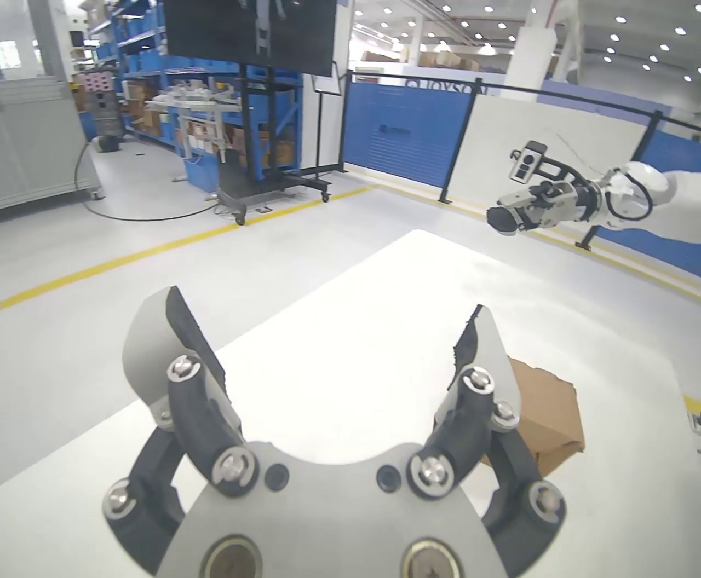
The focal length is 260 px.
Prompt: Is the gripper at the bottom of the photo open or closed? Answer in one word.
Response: Open

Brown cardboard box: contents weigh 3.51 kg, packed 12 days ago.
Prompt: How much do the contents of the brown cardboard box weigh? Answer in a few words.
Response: 3.51 kg

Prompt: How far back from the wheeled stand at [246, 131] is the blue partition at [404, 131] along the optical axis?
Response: 0.90 m

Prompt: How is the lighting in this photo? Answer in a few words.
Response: Bright indoor lighting

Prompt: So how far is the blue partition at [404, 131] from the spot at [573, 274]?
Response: 2.27 m

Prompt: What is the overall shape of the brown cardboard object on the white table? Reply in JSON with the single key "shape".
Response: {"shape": "box"}

